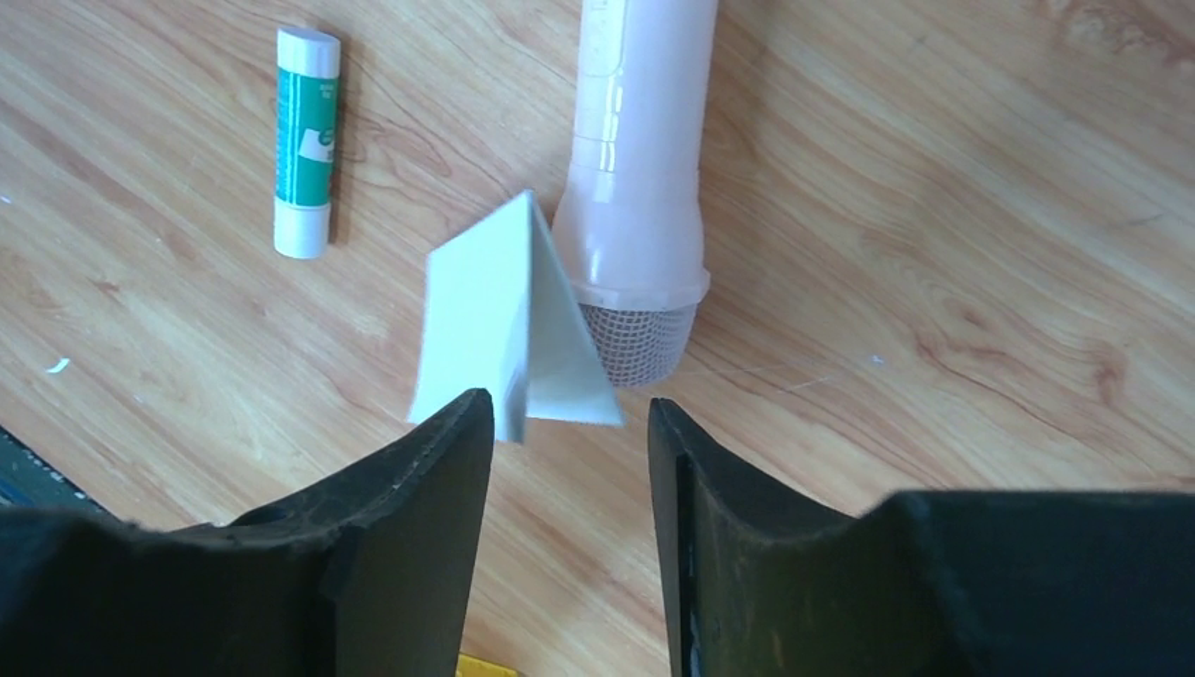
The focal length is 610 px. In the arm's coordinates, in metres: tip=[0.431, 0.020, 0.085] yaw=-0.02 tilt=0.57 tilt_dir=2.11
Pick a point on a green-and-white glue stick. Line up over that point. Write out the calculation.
Green-and-white glue stick: at (309, 48)
Going straight down, the gripper lands at: (591, 376)
Offset right in the picture ≈ -0.113 m
Offset up in the picture ≈ 0.086 m
Picture right, in the arm's axes = (cos(yaw), sin(yaw)) = (cos(-0.02), sin(-0.02)) = (1.000, -0.020)
Picture up, in the arm's axes = (-sin(yaw), cos(yaw)) = (0.020, 1.000)
Move = offset right × picture right + offset up × picture up = -0.113 × (1.000, -0.020) + 0.086 × (0.020, 1.000) = (-0.111, 0.088) m
Goal = tip + move = (0.431, 0.020) + (-0.111, 0.088) = (0.320, 0.108) m
Length of the move = √((-0.111)² + 0.088²) = 0.142 m
Lined up before the move (within 0.02 m)? 0.142 ≥ 0.02, so no
